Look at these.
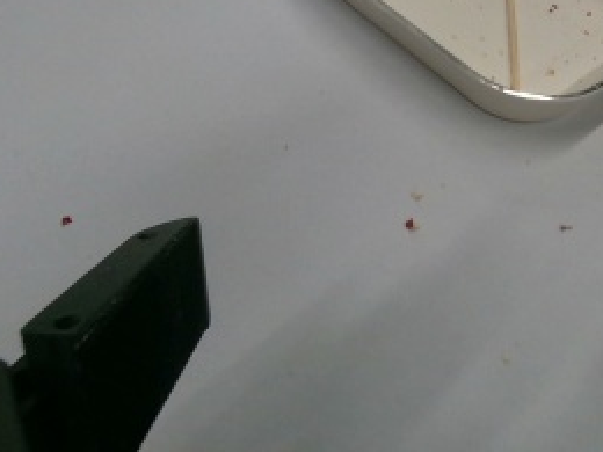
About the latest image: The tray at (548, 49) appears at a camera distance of 17.7 centimeters.
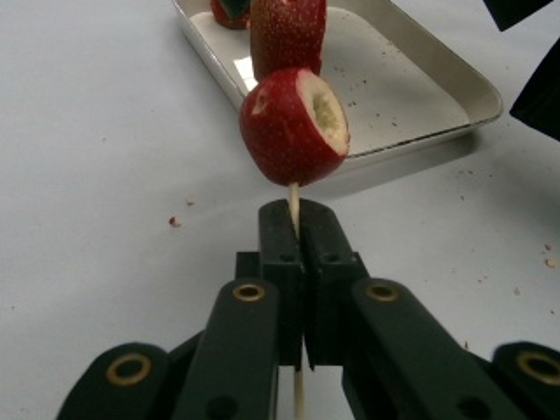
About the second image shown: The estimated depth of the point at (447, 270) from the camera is 15.4 centimeters.
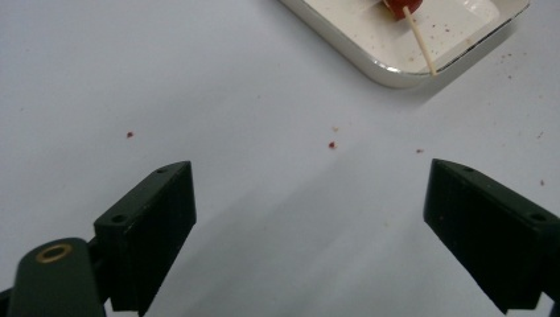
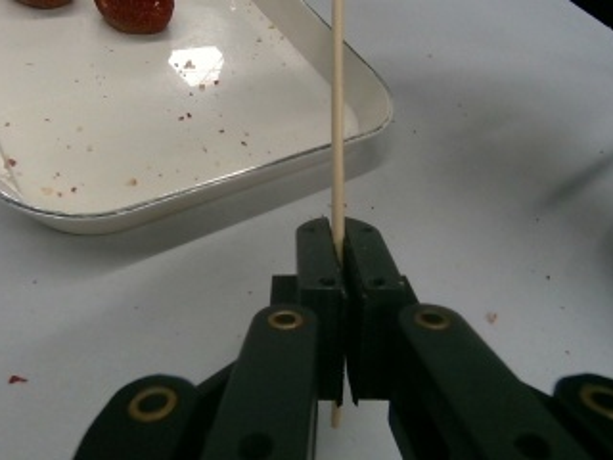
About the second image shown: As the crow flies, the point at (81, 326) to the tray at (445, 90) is 23.2 centimeters.
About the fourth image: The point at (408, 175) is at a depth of 18.0 centimeters.
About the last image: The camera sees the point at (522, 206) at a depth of 19.1 centimeters.
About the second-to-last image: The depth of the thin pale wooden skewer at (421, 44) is 18.1 centimeters.
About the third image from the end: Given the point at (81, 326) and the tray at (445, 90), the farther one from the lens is the tray at (445, 90).
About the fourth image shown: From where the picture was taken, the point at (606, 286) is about 17.6 centimeters away.
